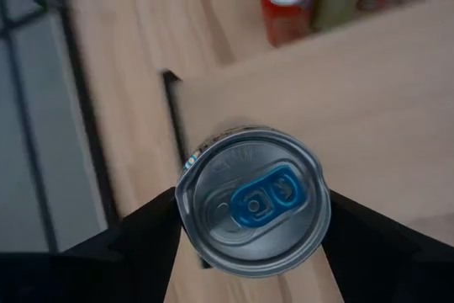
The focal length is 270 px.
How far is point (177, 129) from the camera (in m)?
0.287
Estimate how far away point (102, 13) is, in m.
0.486
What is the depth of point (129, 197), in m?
0.454
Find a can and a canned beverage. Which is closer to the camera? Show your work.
Can: at (286, 13), depth ≈ 31.3 cm
Canned beverage: at (252, 194), depth ≈ 8.7 cm
Comparison: 8.7 < 31.3
Closer: canned beverage
